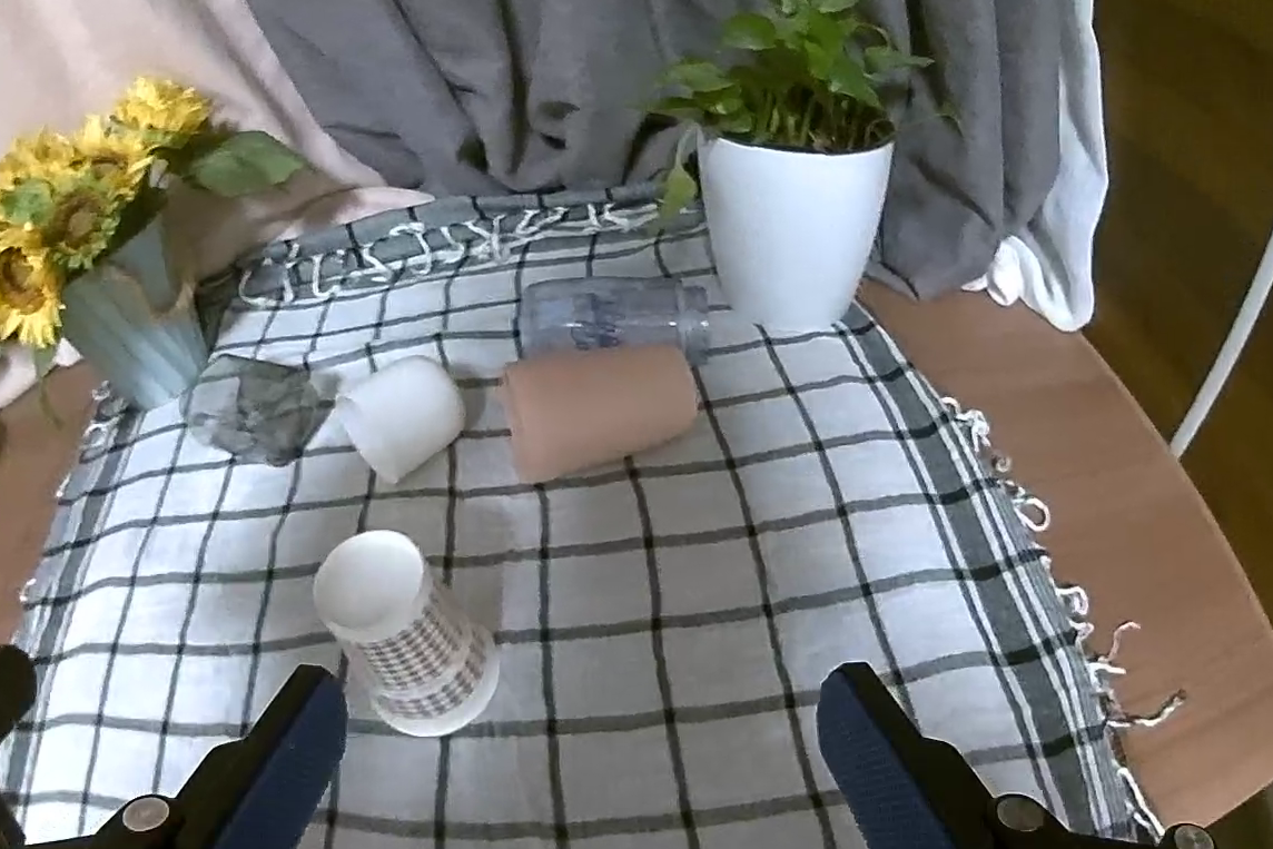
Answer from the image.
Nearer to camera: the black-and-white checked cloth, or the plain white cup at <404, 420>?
The black-and-white checked cloth.

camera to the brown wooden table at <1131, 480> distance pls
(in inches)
It's roughly 14.5 inches from the lens.

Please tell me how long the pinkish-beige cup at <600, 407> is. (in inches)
Roughly 4.4 inches.

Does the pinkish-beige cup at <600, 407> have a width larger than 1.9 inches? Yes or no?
Yes.

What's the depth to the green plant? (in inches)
About 13.9 inches from the camera.

